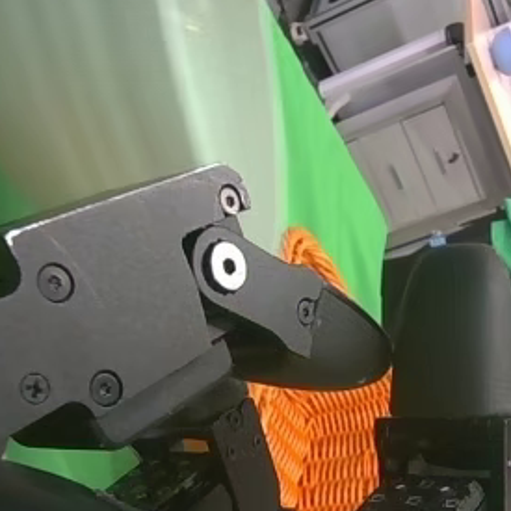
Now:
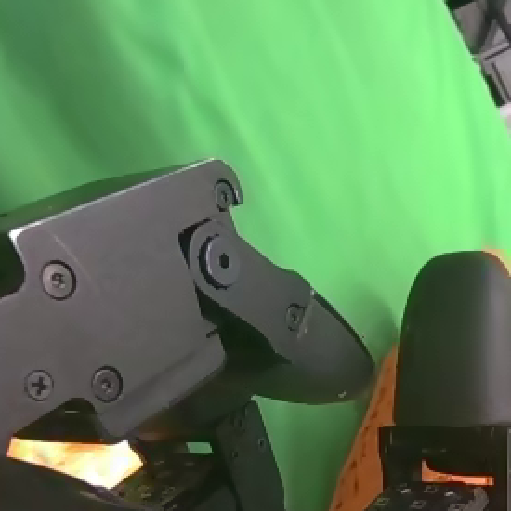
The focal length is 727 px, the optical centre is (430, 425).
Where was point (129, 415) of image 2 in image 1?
on the gripper
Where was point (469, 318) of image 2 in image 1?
moved
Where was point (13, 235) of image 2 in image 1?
on the gripper
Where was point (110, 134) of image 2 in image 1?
out of view
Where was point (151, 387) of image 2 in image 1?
on the gripper
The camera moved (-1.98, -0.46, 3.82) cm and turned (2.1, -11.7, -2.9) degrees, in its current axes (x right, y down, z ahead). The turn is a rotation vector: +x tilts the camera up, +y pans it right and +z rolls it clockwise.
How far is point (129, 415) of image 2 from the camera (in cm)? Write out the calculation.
In image 1: it moves with the camera, so can't triangulate
Depth by eye ~ 10.0 cm
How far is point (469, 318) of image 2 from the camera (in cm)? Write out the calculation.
In image 1: it moved, so can't triangulate
Depth by eye ~ 15.0 cm
